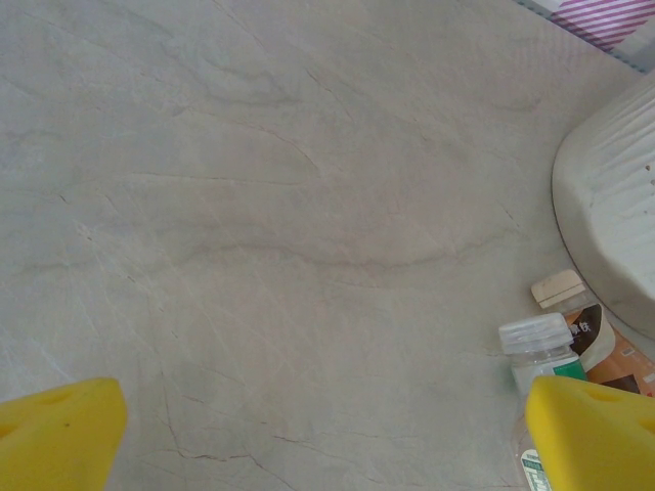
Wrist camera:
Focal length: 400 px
How far apart are pixel [63, 46] and the bin wall near [614, 205] in real space, point to point? (Unit: centimeters) A rough figure will do. Reply in plain English.
=> Close to 39 cm.
Does the camera see the bin wall near [614, 205] from a shorter distance than pixel [129, 397]?
=> No.
how far is it pixel [574, 214] to pixel [312, 341]
(Unit: centimeters) A rough figure will do. Reply in plain English.
=> Best guess: 24 cm.
How far away from the viewer does pixel [323, 240] sit? (Unit: centimeters) A rough figure will do. Reply in plain English.
=> It's 26 cm away.
the camera and pixel [574, 214] less than 10 cm apart?
=> No.
Pixel [475, 211] is less than 60 cm from camera, true?
=> Yes.
